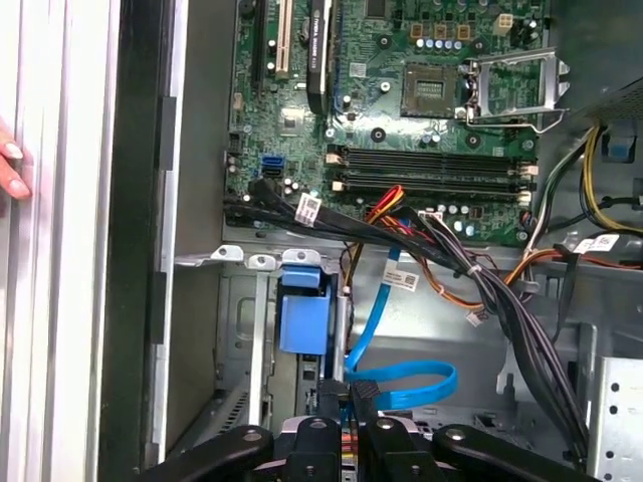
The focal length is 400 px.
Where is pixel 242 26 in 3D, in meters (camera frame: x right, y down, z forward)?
(-0.062, -0.178, 0.321)

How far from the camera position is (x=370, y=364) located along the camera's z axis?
0.34m

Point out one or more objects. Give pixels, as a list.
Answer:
- blue cable (404, 400)

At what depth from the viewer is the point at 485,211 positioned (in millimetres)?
314

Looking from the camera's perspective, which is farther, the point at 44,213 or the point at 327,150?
the point at 44,213

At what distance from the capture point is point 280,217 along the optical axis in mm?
261

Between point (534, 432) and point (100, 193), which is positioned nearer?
point (534, 432)

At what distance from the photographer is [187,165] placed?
0.22m

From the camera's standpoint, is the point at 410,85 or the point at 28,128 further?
the point at 28,128

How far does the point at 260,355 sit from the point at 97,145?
0.889 ft

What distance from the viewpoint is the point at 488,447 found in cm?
10.3

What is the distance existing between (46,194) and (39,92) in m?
0.09

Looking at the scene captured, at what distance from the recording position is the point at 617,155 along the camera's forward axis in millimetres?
318

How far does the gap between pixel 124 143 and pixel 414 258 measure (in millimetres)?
196

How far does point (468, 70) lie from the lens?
0.31 meters

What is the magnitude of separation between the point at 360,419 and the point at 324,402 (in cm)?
1.9

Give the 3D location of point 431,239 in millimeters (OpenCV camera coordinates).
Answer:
(75, -4, 265)

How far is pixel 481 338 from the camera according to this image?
334mm
